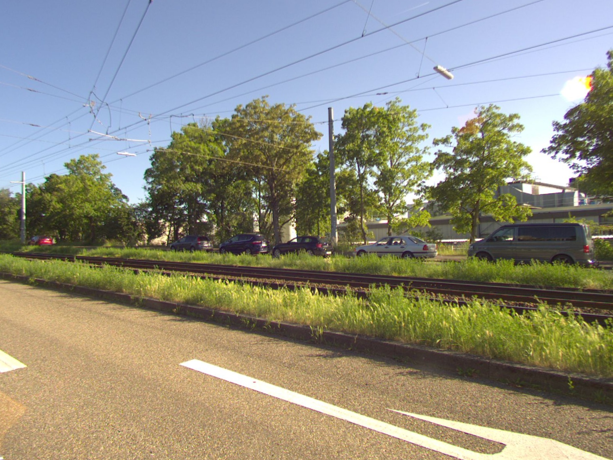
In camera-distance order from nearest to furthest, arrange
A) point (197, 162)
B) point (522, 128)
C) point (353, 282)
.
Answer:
1. point (353, 282)
2. point (522, 128)
3. point (197, 162)

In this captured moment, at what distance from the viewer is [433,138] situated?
1166 inches

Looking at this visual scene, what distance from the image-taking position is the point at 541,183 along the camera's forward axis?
55135 millimetres

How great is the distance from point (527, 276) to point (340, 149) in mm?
24625

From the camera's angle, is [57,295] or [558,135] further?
[558,135]

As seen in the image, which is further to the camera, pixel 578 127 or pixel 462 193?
pixel 462 193

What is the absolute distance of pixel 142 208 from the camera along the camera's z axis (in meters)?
55.5

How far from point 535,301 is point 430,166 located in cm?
2713

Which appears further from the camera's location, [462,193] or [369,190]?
[369,190]

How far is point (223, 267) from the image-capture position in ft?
59.7

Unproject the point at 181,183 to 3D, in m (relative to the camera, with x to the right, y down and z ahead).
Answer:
(-12.09, -4.36, 38.31)

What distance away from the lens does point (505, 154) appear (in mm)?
26968

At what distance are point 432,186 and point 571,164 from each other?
10.3 metres

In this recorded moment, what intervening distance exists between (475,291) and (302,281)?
4.48 metres

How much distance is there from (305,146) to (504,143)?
1683 cm

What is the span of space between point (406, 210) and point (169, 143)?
25865 mm

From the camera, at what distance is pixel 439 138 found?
95.9 ft

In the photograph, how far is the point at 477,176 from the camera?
1125 inches

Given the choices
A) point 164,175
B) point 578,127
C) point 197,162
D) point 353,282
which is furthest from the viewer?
point 197,162

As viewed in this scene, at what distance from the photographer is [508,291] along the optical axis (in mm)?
10355

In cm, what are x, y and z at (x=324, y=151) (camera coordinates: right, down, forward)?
(156, -693, 3651)

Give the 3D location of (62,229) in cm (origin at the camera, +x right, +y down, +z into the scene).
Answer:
(-3956, -11, 6309)

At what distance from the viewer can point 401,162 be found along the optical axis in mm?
36279
